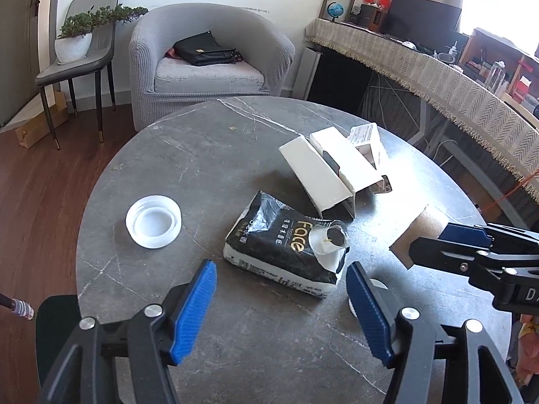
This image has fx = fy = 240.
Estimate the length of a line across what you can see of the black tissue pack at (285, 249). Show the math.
Real size ~ 5.0 cm
Edges: (273, 281), (300, 212)
Size in the image = sqrt((300 - 273)**2 + (281 - 212)**2) = 74 px
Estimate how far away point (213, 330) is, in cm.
11.8
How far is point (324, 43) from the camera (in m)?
1.28
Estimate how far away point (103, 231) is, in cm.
14.0
